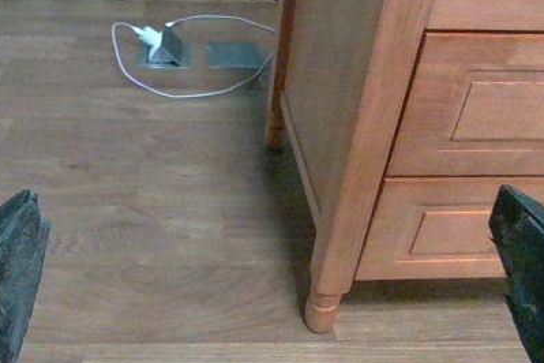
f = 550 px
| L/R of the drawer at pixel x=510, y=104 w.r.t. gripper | right |
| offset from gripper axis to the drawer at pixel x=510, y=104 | right: 250 mm / down: 161 mm |
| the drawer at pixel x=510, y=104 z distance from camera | 461 mm |
